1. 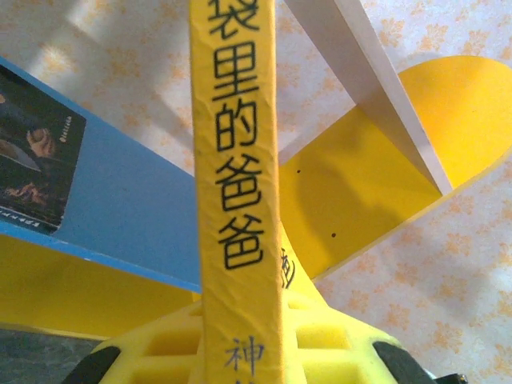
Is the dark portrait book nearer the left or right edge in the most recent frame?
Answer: left
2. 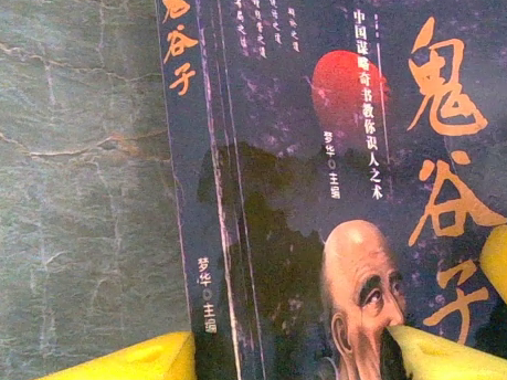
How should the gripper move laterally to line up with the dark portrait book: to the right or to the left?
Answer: right
